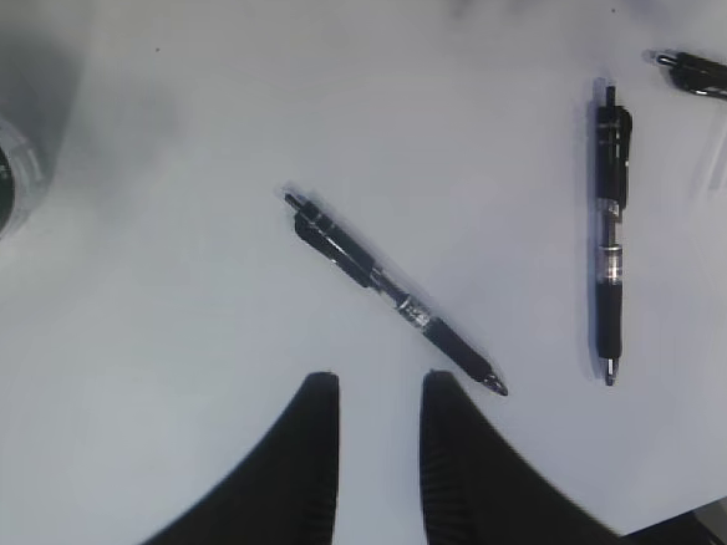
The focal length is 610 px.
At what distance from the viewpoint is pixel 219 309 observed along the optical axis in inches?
11.69

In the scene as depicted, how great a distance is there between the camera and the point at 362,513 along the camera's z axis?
1.076ft

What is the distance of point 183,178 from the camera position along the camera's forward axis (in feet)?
0.92

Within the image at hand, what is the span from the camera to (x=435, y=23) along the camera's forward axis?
0.895 feet

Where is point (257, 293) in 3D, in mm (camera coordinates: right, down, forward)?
(-51, 10, 296)

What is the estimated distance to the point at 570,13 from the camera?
0.28 m

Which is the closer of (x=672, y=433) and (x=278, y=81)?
(x=278, y=81)

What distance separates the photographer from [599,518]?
0.34m

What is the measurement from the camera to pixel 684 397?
1.067ft

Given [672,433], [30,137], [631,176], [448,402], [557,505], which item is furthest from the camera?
[672,433]

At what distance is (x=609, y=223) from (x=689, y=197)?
4.3 centimetres

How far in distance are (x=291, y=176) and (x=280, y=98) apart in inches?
1.37

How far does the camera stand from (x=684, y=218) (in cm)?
30.2

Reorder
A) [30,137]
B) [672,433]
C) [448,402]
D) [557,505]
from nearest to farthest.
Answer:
[557,505] → [448,402] → [30,137] → [672,433]

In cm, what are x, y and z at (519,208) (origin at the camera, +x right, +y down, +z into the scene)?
(7.6, -3.1, 29.5)

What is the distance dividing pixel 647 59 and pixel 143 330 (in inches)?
10.61

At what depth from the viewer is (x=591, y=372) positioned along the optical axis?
1.044 feet

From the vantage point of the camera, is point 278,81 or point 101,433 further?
point 101,433

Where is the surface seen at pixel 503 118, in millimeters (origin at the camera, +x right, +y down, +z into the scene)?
(66, -72, 285)

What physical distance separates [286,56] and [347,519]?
23.5cm

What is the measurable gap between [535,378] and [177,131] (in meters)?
0.21

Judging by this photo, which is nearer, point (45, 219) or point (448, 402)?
point (448, 402)

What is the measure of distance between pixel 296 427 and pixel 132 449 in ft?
0.81
